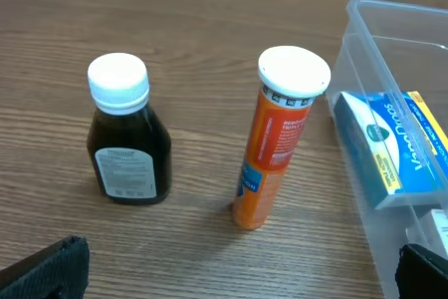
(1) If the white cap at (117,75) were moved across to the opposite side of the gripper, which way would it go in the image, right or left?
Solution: right
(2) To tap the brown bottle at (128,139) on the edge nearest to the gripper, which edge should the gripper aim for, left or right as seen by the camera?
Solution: right
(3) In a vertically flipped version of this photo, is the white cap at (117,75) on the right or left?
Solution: left
